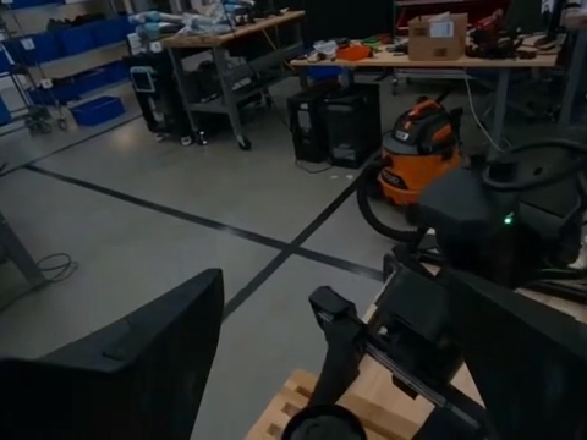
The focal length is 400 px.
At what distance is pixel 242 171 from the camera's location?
3.41m

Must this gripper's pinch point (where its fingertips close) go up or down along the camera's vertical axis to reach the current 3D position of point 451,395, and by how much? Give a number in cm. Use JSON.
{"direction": "down", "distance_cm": 9.8}

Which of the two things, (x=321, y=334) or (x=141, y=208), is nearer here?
(x=321, y=334)

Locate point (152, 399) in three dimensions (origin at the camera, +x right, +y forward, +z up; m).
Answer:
(-0.024, 0.066, -0.030)

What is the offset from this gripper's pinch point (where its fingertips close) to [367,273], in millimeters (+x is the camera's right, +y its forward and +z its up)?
(386, 2011, -267)

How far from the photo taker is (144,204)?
3.19 m

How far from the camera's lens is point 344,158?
3.18m

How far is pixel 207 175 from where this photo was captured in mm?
3442

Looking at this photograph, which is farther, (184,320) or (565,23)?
(565,23)

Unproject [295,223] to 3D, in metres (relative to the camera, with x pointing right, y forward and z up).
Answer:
(0.015, 2.632, -0.021)

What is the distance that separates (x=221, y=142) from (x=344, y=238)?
2.13 metres

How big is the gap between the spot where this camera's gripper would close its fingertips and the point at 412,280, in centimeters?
17.1

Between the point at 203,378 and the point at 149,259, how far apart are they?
2.61m

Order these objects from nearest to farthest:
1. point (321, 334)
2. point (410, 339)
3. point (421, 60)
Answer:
1. point (410, 339)
2. point (321, 334)
3. point (421, 60)

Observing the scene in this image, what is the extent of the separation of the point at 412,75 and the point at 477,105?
1.01 meters

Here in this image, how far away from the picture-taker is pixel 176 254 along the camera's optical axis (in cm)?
254.6

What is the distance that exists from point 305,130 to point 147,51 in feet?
5.79

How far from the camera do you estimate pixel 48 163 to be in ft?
14.15

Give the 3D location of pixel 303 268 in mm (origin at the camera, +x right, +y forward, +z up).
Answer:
(61, 2232, -272)

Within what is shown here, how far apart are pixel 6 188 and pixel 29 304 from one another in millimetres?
2108

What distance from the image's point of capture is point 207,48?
3.53 meters

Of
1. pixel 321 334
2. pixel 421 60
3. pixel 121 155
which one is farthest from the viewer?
pixel 121 155

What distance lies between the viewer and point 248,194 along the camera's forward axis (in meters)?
3.06

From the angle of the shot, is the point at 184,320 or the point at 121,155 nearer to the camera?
the point at 184,320

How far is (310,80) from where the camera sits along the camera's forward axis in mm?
3662

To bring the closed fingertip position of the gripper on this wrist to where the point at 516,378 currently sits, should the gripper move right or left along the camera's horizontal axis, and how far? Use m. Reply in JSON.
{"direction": "right", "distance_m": 0.030}

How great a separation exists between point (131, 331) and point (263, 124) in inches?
171.92
